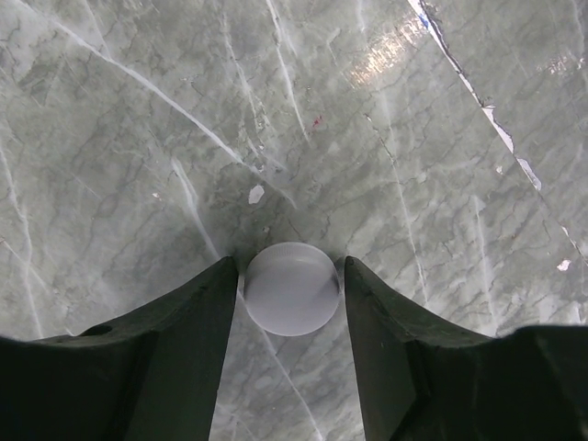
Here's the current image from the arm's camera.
fingertips—the white cap distance? That's about 0.5 inches.
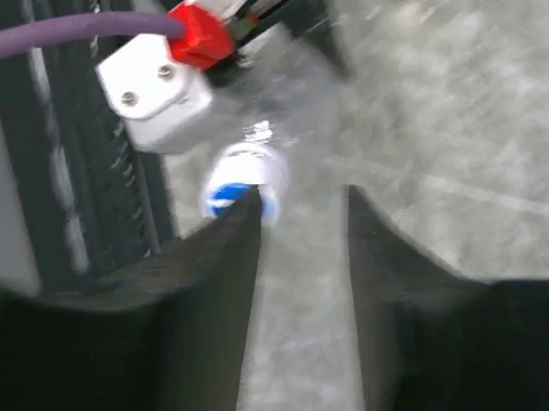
fingertips—the bottle near 276,145 distance? That's about 2.8 inches.
